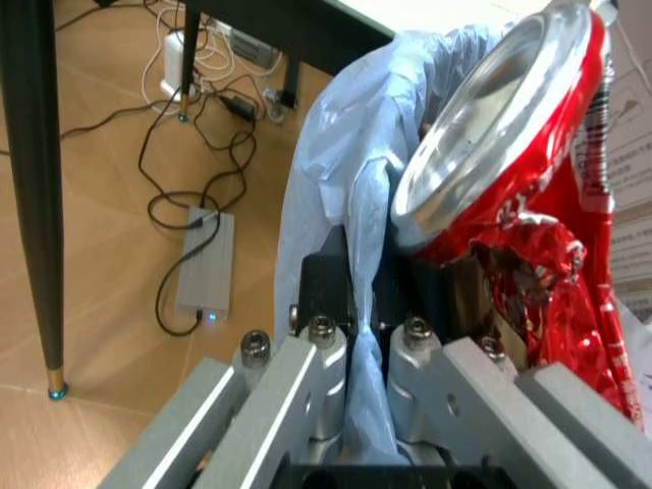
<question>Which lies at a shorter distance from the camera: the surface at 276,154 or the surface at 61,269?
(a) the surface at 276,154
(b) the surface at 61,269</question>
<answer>b</answer>
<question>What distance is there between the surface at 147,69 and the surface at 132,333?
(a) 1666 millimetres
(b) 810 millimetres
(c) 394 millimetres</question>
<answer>b</answer>
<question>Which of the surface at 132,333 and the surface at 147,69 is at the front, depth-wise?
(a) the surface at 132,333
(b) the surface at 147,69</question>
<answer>a</answer>
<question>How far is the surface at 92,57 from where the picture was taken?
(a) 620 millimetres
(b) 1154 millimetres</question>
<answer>b</answer>
